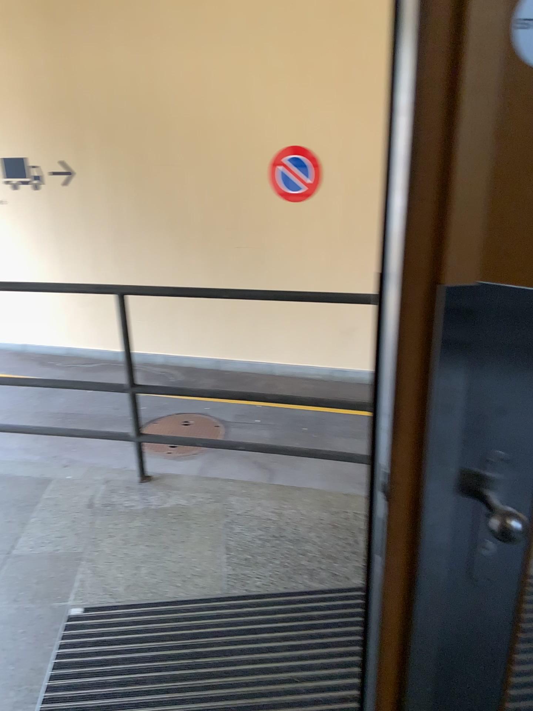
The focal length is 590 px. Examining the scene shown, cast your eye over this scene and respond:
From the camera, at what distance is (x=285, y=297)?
236 cm

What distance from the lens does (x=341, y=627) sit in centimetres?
187

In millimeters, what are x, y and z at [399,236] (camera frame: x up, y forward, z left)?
(136, 714, -163)

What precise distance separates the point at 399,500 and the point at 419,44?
592 mm

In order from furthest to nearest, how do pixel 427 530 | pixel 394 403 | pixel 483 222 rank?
pixel 427 530 → pixel 394 403 → pixel 483 222

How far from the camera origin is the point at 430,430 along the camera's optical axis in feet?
2.66

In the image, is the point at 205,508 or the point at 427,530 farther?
the point at 205,508

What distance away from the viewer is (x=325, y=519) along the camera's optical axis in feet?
8.00

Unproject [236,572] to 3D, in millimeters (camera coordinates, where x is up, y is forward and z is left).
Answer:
(-822, 2154, 108)

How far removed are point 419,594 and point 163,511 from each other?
177 cm

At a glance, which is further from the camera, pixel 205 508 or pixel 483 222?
pixel 205 508

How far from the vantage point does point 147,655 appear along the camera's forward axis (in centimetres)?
182

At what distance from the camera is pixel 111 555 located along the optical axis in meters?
2.26

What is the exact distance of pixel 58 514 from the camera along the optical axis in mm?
2506

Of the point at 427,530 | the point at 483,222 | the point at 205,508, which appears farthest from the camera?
the point at 205,508

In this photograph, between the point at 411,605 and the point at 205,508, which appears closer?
the point at 411,605

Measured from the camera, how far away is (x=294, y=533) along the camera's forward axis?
236cm

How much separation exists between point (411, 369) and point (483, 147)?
283 mm

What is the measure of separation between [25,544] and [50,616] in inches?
17.2

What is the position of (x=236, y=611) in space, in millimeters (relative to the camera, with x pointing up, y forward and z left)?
(-882, 1970, 99)

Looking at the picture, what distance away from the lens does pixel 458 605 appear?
0.93 m

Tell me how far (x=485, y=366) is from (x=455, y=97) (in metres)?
0.34

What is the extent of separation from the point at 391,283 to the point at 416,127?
19 centimetres
